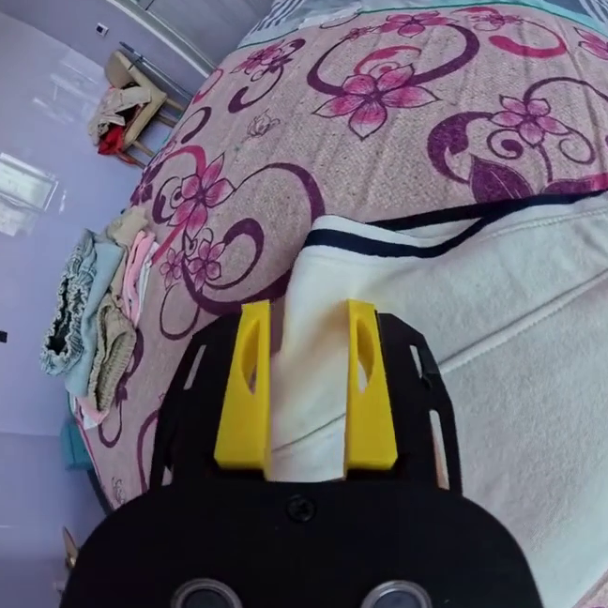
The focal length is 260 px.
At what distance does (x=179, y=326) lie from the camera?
0.973 ft

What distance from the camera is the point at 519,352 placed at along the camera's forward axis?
12.3 cm

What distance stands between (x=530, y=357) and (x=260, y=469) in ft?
0.505

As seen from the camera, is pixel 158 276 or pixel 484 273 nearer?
pixel 484 273

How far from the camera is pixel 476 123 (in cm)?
16.4

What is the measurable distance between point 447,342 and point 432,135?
0.173 meters

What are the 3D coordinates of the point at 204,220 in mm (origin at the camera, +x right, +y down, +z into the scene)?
(-130, -108, 323)

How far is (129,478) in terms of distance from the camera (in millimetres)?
282

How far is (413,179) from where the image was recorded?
0.186 meters

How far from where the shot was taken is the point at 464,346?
138 mm

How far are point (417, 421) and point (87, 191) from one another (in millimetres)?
2309

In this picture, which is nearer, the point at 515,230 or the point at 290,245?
the point at 515,230

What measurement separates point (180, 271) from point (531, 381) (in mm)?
366

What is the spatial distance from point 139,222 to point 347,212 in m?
0.313

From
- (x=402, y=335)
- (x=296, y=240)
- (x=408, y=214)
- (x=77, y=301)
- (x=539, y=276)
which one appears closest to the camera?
(x=402, y=335)

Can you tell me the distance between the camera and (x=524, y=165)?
0.138 meters

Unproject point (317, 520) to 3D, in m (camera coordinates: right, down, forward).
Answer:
(0.003, 0.042, 0.042)

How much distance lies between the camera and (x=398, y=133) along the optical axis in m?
0.202

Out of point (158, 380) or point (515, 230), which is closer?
point (515, 230)

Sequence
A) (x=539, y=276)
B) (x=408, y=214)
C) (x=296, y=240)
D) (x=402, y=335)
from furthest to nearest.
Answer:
(x=296, y=240)
(x=408, y=214)
(x=539, y=276)
(x=402, y=335)

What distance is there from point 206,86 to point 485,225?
66.9 centimetres

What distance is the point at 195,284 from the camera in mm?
298

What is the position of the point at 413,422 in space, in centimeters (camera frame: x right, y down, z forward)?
(3.1, 3.3, 6.7)
